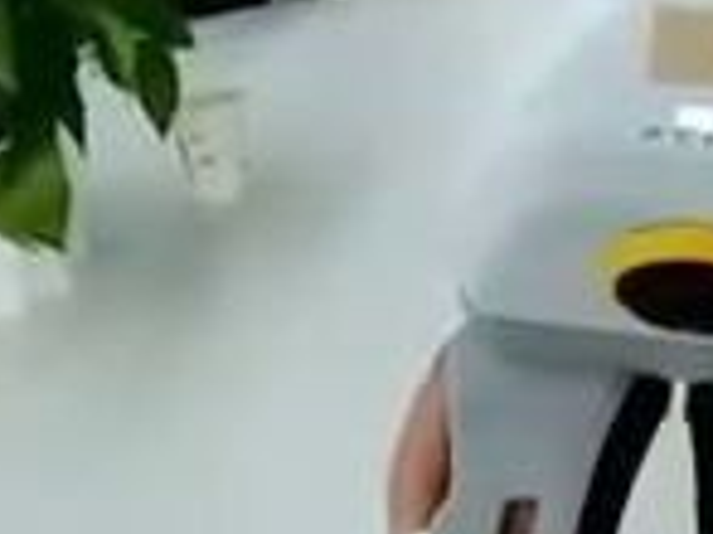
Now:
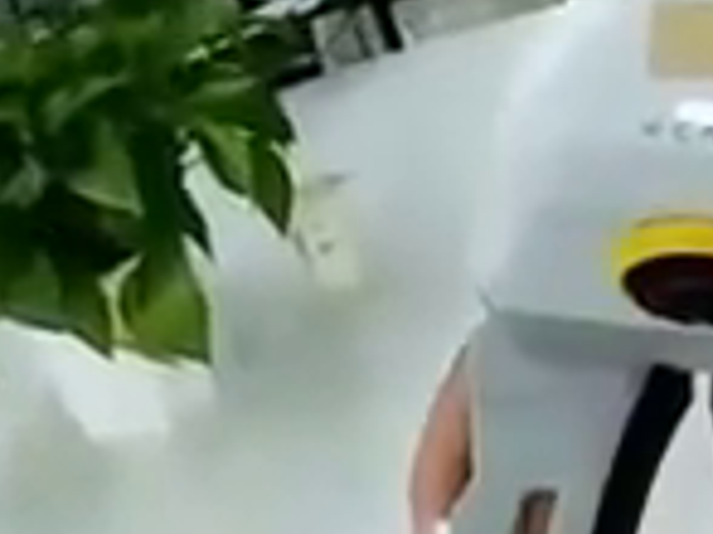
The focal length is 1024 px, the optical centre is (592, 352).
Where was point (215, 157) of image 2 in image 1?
[106, 51]
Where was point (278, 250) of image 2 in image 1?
[157, 152]
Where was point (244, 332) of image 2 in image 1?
[106, 227]
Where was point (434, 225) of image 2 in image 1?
[336, 160]
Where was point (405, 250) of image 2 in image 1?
[295, 176]
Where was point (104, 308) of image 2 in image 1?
out of view
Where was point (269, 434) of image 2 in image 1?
[114, 335]
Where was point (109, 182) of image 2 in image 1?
out of view
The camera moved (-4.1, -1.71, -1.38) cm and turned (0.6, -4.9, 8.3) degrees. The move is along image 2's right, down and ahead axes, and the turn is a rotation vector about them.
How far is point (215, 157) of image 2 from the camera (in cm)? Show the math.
Match in image 1: (106, 51)
Lens distortion: too large to triangulate
Depth: about 62.3 cm
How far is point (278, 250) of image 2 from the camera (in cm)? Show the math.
Match in image 1: (157, 152)
Lens distortion: too large to triangulate
Depth: about 97.4 cm
